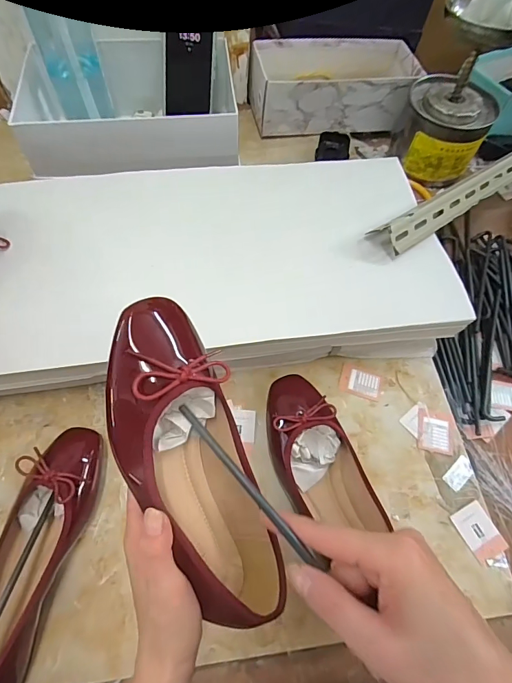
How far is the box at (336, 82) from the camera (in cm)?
67.6
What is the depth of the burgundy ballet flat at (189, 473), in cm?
27.9
